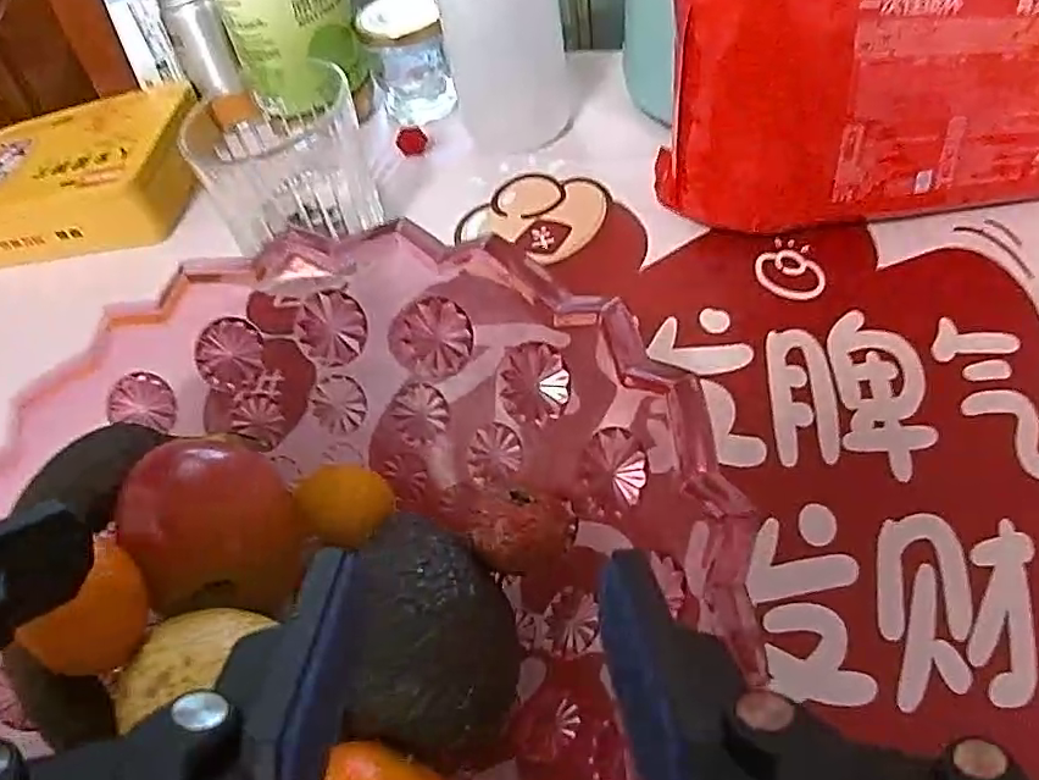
How wide is the dark fruit @ [520, 527] from the gripper's point of view? (Unit: cm)
Answer: ~3.4 cm
Which is nearest the camera out of the dark fruit @ [520, 527] and the avocado @ [431, 687]?
Answer: the avocado
Is it the plate or the small yellow pack @ [79, 181] that's closer to the camera?
Answer: the plate
